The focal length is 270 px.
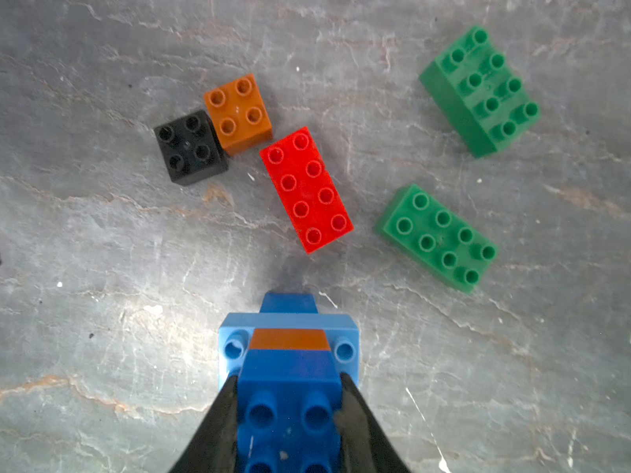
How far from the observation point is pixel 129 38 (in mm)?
159

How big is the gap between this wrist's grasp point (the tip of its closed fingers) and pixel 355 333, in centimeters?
4.0

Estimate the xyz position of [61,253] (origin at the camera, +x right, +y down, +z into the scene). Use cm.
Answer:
(-16.9, 1.0, 15.8)

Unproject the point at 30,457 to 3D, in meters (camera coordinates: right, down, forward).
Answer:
(-0.194, 0.140, 0.160)

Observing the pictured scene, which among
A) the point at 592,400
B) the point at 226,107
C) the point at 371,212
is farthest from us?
the point at 592,400

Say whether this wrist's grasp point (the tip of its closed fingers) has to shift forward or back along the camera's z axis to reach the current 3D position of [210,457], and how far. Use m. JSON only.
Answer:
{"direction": "back", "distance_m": 0.036}

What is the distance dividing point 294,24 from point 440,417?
263 millimetres

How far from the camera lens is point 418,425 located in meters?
0.189

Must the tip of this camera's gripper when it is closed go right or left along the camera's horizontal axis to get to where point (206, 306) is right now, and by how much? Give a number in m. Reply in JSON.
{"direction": "left", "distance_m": 0.064}

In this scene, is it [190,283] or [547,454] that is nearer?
[190,283]

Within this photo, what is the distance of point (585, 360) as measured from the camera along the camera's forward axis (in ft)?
0.656

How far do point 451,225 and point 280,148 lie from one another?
0.361ft

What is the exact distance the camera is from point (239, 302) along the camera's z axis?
173 millimetres

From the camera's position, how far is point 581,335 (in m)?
0.199

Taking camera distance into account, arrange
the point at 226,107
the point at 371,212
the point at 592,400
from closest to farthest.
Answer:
the point at 226,107 → the point at 371,212 → the point at 592,400

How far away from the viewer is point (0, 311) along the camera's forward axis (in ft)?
0.509

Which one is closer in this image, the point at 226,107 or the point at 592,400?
the point at 226,107

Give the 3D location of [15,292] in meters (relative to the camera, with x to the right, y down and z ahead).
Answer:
(-0.200, 0.035, 0.156)

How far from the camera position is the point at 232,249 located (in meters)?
0.171

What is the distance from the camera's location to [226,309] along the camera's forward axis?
0.172m

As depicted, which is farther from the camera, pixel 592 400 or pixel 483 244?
pixel 592 400

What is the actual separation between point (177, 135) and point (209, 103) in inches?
1.00

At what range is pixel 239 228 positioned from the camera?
17.1cm

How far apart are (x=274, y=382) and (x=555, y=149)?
8.86 inches

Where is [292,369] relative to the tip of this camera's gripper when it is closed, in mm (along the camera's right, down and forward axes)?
(2, -10, -9)

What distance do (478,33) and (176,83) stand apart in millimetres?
184

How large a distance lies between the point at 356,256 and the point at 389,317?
1.76 inches
